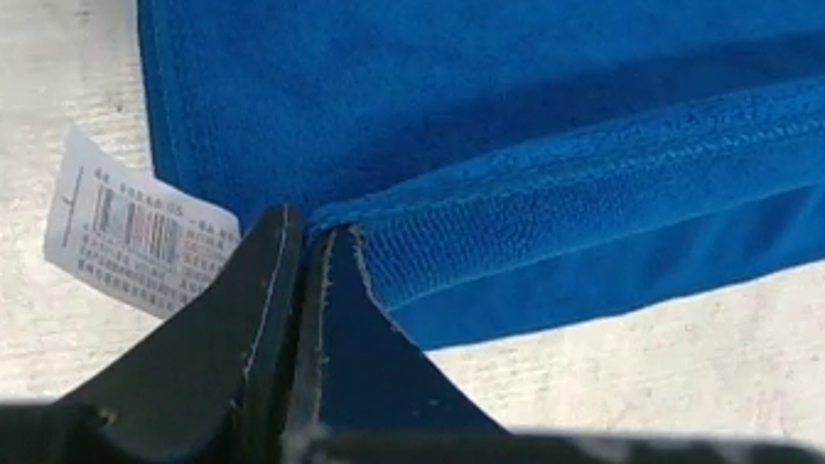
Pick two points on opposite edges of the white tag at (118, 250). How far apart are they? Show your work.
Real span ≈ 2.0 cm
Edges: (97, 289), (157, 179)
Span in pixels = √((157 − 97)² + (289 − 179)²) = 125 px
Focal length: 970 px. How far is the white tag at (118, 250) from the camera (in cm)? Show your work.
Depth = focal length × real span ÷ span in pixels = 970 × 2.0 ÷ 125 = 15.5 cm
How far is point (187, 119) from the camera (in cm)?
23.5
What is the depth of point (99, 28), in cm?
24.6
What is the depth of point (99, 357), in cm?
27.0
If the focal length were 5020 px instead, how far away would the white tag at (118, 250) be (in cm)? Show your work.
Depth = focal length × real span ÷ span in pixels = 5020 × 2.0 ÷ 125 = 80.3 cm
